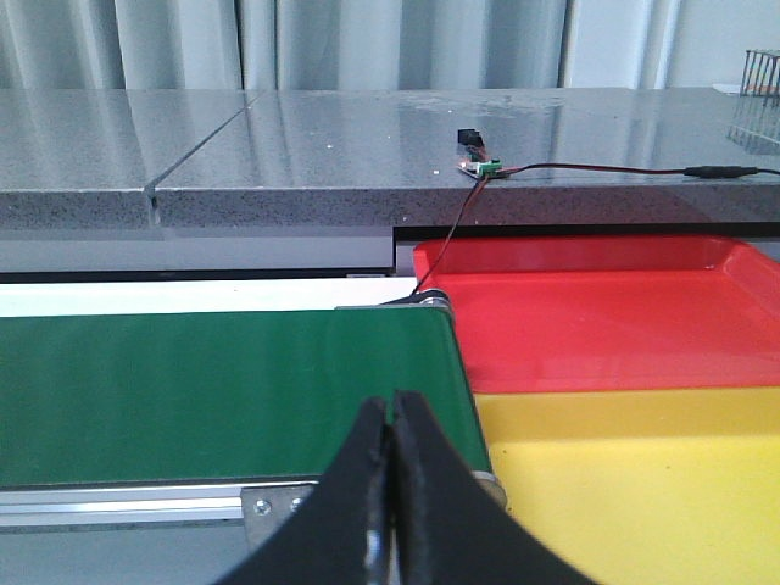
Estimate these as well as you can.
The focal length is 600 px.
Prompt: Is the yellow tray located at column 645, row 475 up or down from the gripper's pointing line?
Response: down

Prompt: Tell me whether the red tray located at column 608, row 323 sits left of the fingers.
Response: no

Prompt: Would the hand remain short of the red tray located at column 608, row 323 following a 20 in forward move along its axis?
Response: no

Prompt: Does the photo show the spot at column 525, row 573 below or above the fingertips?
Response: below

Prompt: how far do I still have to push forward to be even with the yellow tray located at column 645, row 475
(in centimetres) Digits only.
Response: 18.1

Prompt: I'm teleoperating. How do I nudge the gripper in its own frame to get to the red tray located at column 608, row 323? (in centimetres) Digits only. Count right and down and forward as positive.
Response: [18.4, 14.0, 35.5]

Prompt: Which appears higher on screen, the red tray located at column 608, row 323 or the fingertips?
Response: the red tray located at column 608, row 323

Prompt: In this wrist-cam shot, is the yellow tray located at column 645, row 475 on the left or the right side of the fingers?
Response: right

